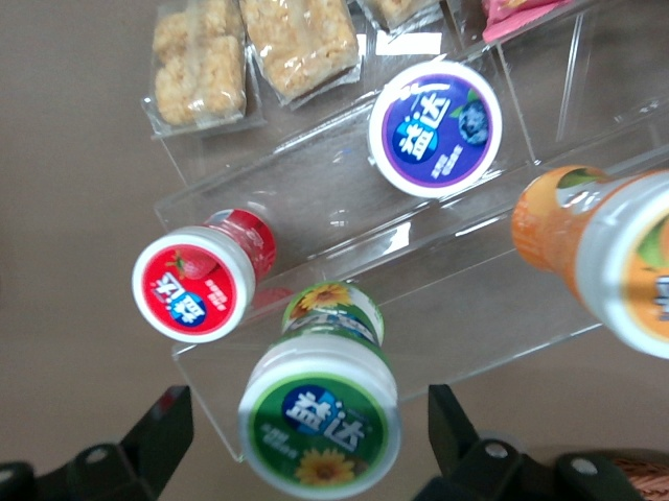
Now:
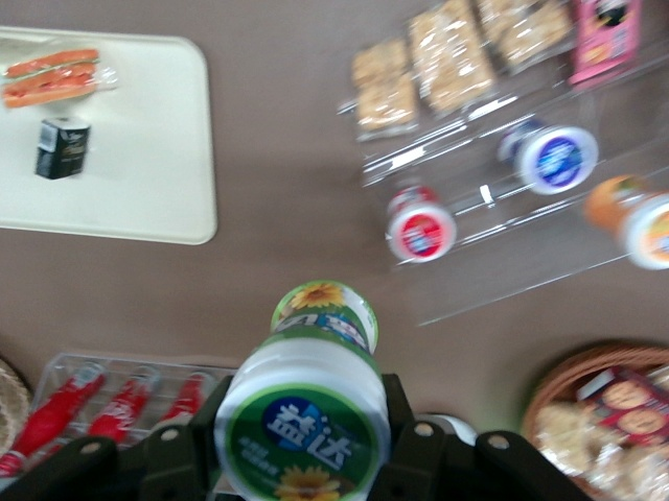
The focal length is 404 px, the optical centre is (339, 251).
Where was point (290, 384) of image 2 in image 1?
moved
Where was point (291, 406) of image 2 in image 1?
moved
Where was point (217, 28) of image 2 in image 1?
out of view
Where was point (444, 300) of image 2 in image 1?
hidden
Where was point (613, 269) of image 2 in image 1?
[591, 342]
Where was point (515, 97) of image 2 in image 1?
hidden
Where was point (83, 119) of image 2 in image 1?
out of view
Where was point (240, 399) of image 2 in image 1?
moved
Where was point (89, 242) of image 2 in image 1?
out of view
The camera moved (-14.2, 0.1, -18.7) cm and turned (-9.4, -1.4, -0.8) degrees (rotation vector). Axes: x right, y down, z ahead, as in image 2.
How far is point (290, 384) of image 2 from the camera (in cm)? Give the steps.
Match in image 1: it moved, so can't triangulate
Estimated depth ≈ 11.6 cm
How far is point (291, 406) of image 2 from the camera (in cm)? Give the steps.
Match in image 1: it moved, so can't triangulate
Estimated depth ≈ 11.7 cm
